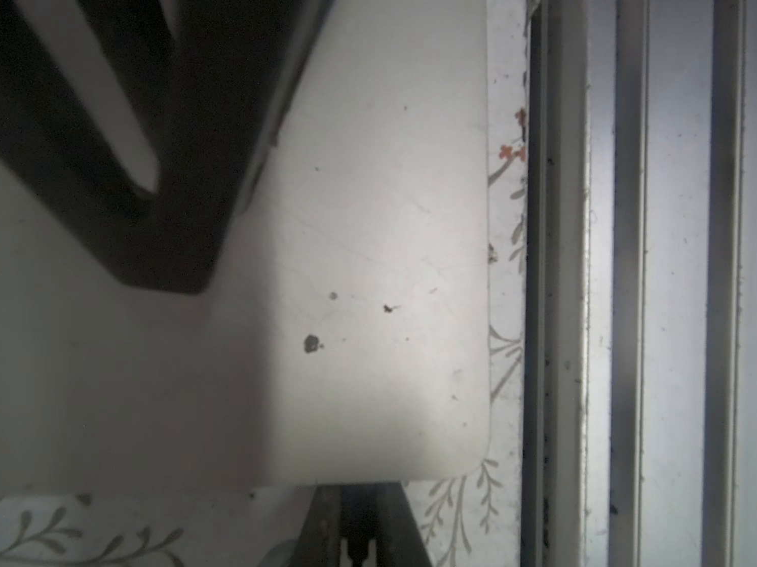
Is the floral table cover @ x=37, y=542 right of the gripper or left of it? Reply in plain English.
Compared with the jaws, the floral table cover @ x=37, y=542 is off to the left.
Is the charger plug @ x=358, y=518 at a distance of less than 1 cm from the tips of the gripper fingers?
Nope.
